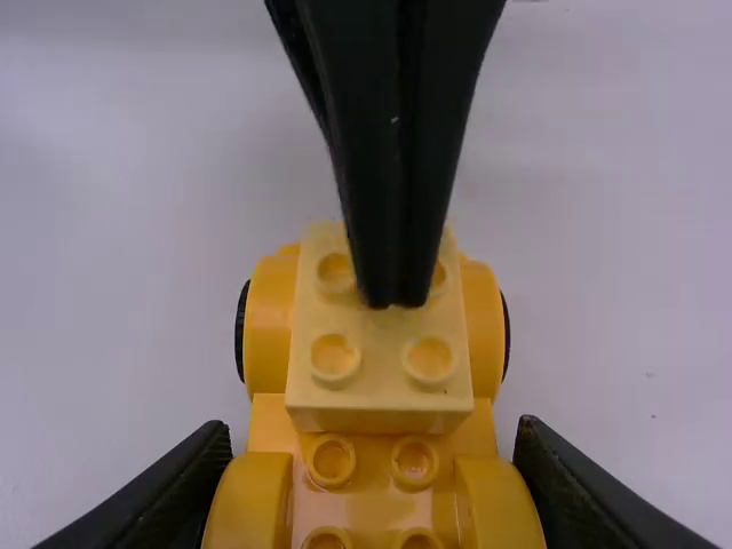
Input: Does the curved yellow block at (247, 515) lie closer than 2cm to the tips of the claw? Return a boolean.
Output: false
